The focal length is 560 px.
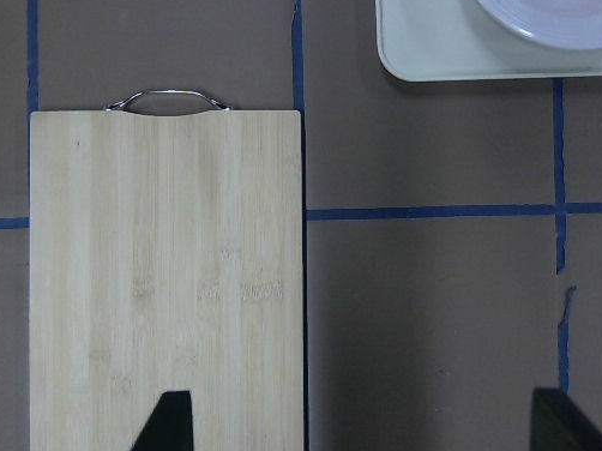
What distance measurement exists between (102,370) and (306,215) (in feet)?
0.756

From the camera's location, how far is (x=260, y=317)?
0.509 meters

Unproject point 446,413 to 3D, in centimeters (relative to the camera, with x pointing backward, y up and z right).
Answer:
(-51.4, -17.2, 13.4)

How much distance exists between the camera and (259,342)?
50.9 centimetres

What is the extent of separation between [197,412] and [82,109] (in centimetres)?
29.4

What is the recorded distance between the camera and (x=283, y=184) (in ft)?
1.660

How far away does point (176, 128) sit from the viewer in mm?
506

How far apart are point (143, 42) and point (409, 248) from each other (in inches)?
12.23

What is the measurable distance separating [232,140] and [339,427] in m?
0.281

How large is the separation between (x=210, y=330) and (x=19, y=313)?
0.176 metres

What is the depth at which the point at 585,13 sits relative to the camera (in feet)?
1.647

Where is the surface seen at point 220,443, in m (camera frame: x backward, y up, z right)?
(-0.510, -0.196, -0.073)

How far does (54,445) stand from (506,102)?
51.7 cm

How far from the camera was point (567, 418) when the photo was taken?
0.128 m

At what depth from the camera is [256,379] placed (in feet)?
1.672

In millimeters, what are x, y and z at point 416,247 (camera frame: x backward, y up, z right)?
(-511, -20, 107)

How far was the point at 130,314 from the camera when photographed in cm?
50.9

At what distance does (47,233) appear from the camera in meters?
0.508
